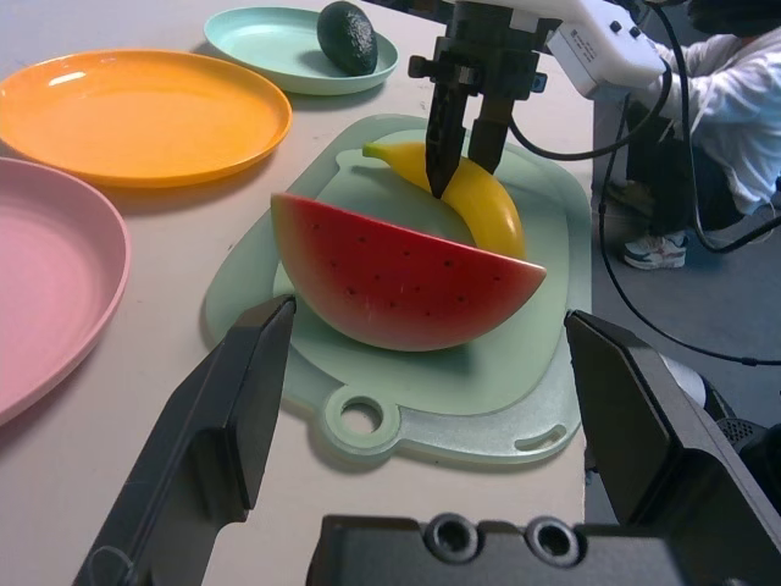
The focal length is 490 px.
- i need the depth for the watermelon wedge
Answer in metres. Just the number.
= 0.218
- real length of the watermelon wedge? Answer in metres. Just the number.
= 0.107
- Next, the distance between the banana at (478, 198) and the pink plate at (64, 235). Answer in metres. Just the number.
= 0.246
